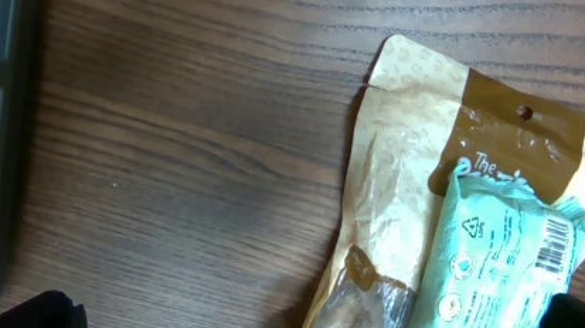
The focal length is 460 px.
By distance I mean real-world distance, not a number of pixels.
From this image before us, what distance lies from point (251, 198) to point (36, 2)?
136 mm

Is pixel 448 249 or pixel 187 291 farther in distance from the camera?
pixel 187 291

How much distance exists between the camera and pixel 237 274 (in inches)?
9.99

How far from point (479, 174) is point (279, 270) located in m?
0.115

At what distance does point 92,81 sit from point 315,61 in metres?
0.108

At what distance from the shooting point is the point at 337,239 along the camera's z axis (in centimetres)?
24.8

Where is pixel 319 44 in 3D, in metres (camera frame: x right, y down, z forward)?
(0.013, -0.057, 0.219)

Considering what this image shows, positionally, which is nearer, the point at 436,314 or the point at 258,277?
the point at 436,314

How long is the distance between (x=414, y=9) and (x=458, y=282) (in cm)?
12.7

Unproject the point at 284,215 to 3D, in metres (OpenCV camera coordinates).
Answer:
(-0.004, 0.027, 0.244)

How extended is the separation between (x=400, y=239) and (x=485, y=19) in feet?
0.370

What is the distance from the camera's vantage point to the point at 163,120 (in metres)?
0.229

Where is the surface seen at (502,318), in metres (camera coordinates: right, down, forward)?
(0.096, 0.071, 0.210)

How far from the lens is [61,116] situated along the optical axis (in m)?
0.228

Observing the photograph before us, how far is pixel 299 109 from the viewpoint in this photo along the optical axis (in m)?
0.228

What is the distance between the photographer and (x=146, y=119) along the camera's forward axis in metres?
0.229

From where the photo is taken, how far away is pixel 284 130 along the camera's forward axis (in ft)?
0.758

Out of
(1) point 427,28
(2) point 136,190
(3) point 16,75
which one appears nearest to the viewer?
(3) point 16,75

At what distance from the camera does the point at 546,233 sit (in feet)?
0.693

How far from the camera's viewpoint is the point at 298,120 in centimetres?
23.0

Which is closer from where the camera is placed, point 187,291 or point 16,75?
point 16,75

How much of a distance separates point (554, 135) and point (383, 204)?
0.094m

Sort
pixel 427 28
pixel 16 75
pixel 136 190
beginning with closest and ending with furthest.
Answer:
pixel 16 75
pixel 427 28
pixel 136 190
